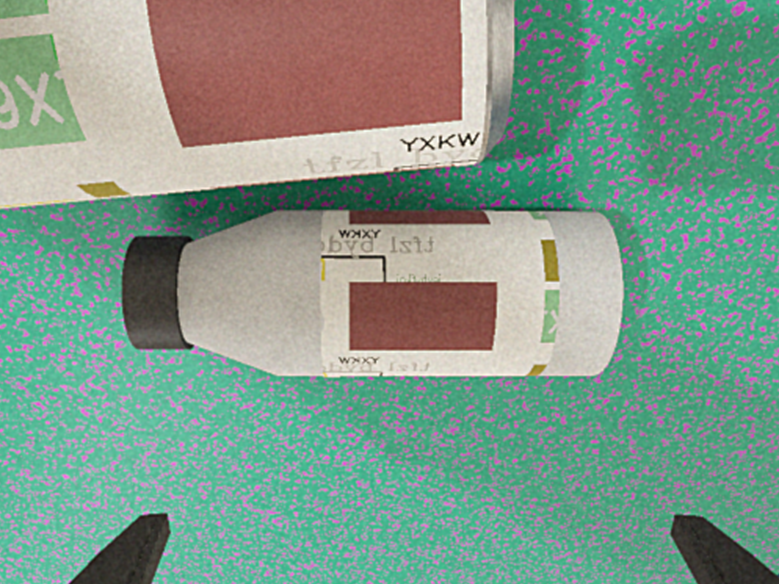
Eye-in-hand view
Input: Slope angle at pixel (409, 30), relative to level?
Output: approx. 18 degrees
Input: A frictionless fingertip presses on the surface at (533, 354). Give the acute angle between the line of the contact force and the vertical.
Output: approx. 3 degrees
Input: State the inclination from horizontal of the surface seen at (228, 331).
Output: approx. 22 degrees
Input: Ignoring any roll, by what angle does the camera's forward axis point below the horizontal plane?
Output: approx. 49 degrees
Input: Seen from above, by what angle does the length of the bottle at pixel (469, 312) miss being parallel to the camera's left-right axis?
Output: approx. 2 degrees
